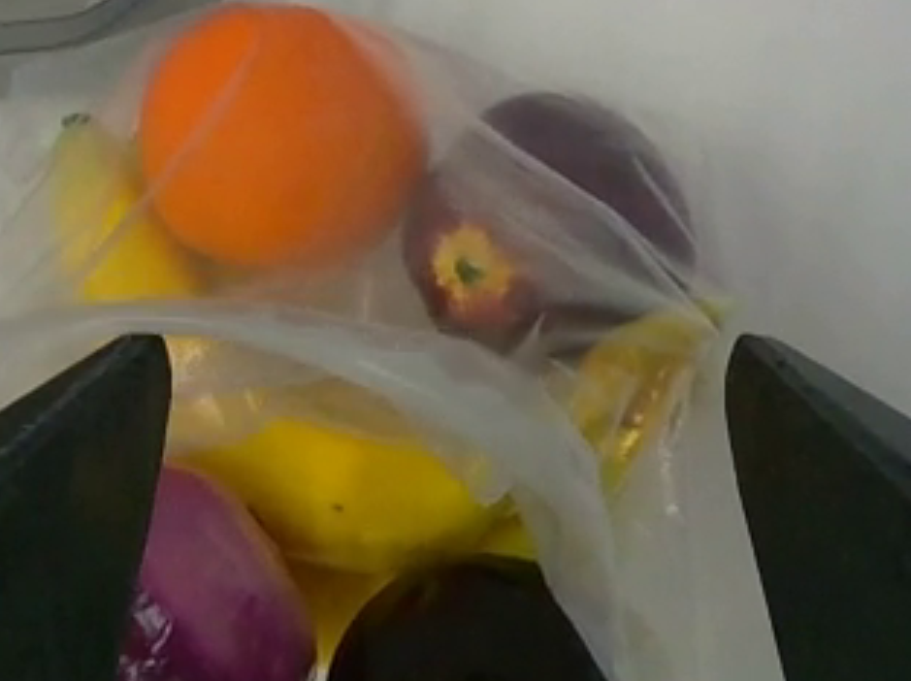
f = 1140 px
Wiping the photo from its right edge toward its left edge, which gets reached sooner, the orange located at <280, 141> or the dark red apple located at <551, 216>? the dark red apple
Which direction of camera yaw, right or left, would take the orange located at <280, 141> farther from the middle of the image? right
